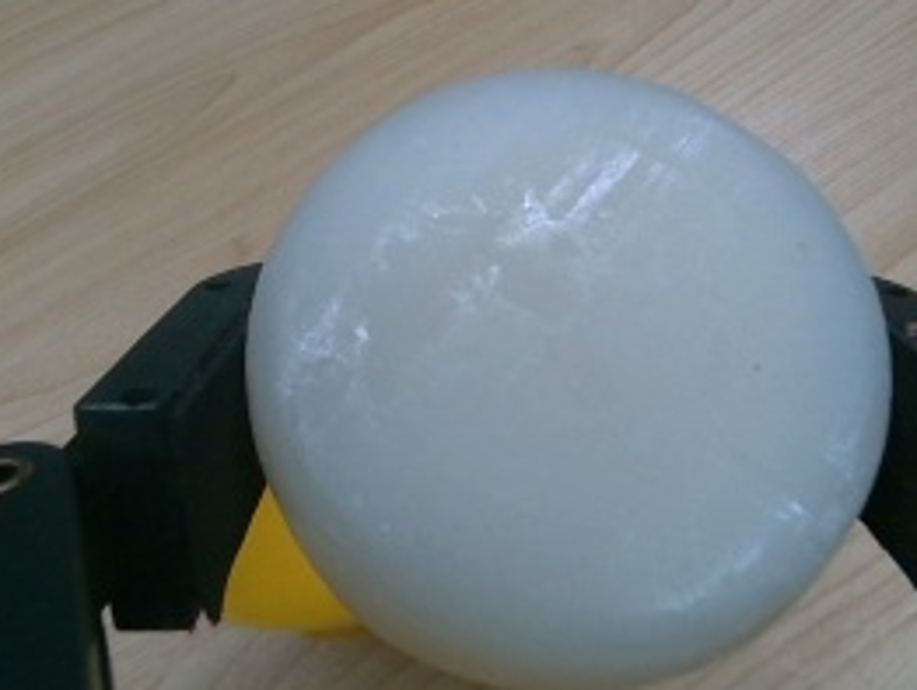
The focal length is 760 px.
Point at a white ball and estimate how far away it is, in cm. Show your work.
Location: (568, 380)
Opposite edges: (250, 378), (887, 378)
Apparent size = 887 - 250 = 637 px
Real size ≈ 6.0 cm
Distance = focal length × real size / apparent size = 760 × 6.0 / 637 = 7.2 cm
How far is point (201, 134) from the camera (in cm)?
24.5
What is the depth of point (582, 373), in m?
0.068
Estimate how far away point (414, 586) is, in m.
0.065
